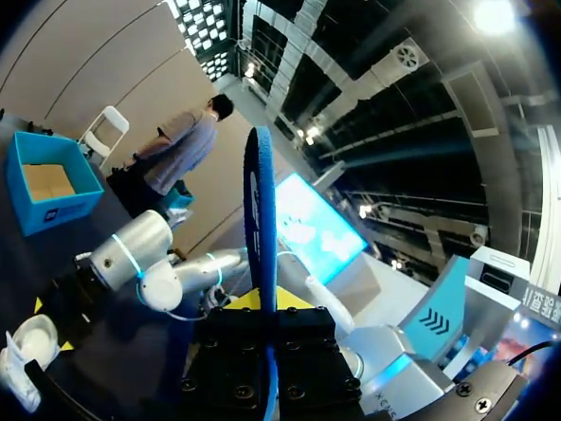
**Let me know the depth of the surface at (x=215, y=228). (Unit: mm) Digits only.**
2219

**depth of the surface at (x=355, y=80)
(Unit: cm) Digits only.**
433.6

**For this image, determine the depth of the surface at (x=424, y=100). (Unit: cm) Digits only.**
337.9

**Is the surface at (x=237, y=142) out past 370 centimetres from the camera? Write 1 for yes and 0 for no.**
0

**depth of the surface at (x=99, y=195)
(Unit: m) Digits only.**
0.523

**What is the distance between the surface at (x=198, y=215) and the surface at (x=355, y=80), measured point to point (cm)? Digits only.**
516.2

